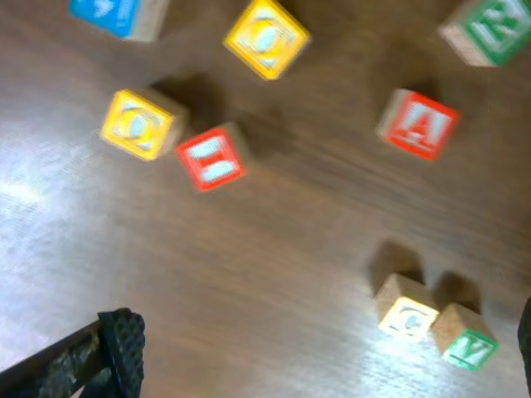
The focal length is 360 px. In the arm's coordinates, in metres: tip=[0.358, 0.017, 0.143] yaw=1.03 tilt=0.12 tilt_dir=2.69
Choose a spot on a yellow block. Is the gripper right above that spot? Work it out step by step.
Yellow block: pixel (138, 122)
Spot straight below the gripper: (321, 175)
Offset right in the image: about -0.102 m
Offset up in the image: about 0.037 m
Image right, in the arm's axes = (cos(yaw), sin(yaw)) = (cos(1.03), sin(1.03)) = (0.515, 0.857)
Image up, in the arm's axes = (-sin(yaw), cos(yaw)) = (-0.857, 0.515)
Move = offset right * image right + offset up * image up = -0.102 * (0.515, 0.857) + 0.037 * (-0.857, 0.515) = (-0.084, -0.068) m
Goal = tip + move = (0.358, 0.017) + (-0.084, -0.068) = (0.274, -0.051) m
Length of the move = sqrt((-0.084)^2 + (-0.068)^2) = 0.108 m
Lined up (within 0.02 m)? 0.108 >= 0.02, so no
